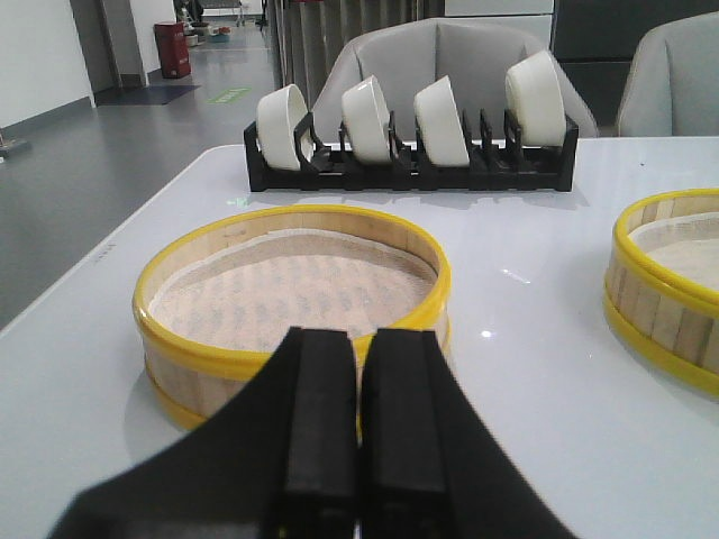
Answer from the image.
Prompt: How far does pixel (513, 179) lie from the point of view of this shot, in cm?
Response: Roughly 66.9 cm from the viewpoint.

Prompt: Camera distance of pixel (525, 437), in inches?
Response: 12.8 in or so.

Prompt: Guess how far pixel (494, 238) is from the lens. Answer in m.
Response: I'd estimate 0.566 m.

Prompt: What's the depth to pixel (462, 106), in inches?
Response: Maybe 39.4 in.

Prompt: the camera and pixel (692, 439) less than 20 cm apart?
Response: no

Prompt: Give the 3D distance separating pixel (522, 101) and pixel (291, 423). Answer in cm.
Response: They're about 62.4 cm apart.

